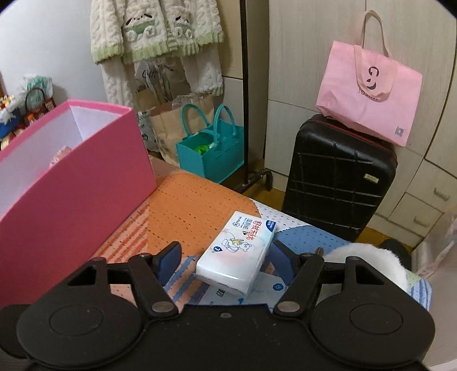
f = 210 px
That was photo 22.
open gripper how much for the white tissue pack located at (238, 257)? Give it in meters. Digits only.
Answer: 0.042
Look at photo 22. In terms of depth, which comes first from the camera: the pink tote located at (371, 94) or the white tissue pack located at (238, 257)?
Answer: white tissue pack
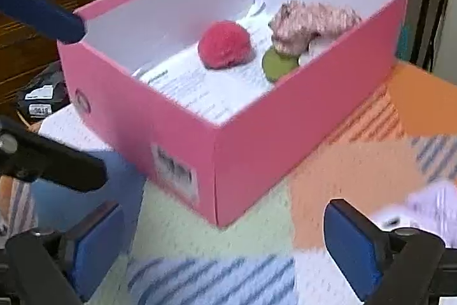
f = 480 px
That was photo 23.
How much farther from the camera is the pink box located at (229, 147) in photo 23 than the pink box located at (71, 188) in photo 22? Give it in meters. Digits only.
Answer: 0.157
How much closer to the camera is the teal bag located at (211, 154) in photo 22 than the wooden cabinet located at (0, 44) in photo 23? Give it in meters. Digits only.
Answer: 0.244
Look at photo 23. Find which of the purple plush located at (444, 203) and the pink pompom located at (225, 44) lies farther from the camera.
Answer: pink pompom
